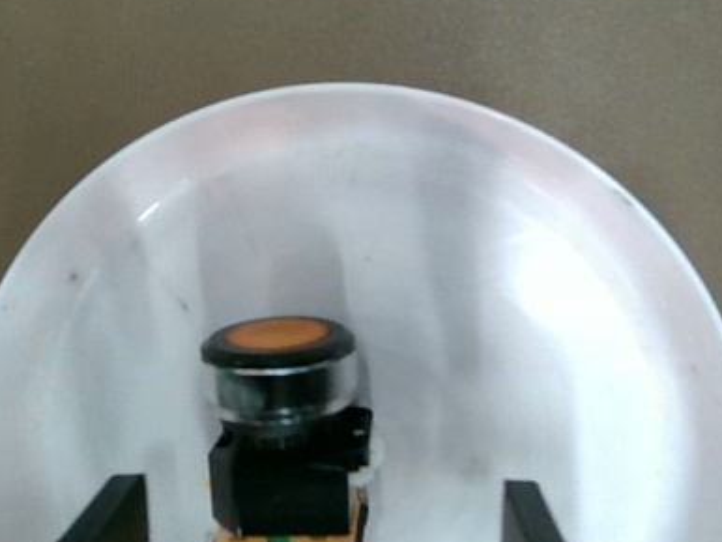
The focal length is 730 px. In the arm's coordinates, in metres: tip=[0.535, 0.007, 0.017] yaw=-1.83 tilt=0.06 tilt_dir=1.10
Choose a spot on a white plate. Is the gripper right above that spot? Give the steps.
White plate: at (543, 335)
Going straight down, the gripper lands at: (331, 507)
Error right in the image ≈ 0.049 m
Error up in the image ≈ 0.036 m
Image right, in the arm's axes = (cos(yaw), sin(yaw)) = (cos(-1.83), sin(-1.83)) = (-0.256, -0.967)
Image up, in the arm's axes = (-sin(yaw), cos(yaw)) = (0.967, -0.256)
Move = error right · image right + error up · image up = 0.049 · (-0.256, -0.967) + 0.036 · (0.967, -0.256) = (0.022, -0.057) m
New position = tip + move = (0.535, 0.007) + (0.022, -0.057) = (0.557, -0.050) m
Distance to move = √(0.022² + (-0.057)²) = 0.061 m
Lined up (within 0.02 m)? 0.061 ≥ 0.02, so no
